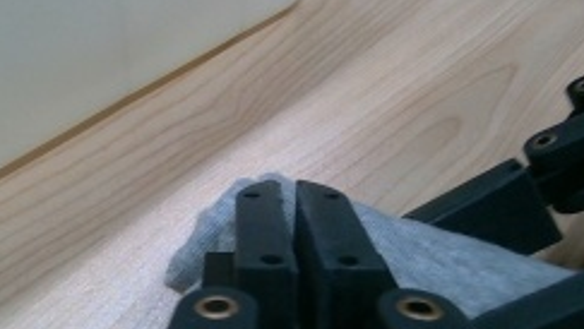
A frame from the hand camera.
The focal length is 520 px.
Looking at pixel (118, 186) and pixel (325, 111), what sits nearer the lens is pixel (118, 186).
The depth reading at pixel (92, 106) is 16 cm.
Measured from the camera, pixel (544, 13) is 26 cm away.
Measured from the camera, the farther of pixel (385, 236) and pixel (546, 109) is pixel (546, 109).
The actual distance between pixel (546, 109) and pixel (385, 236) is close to 14 cm.
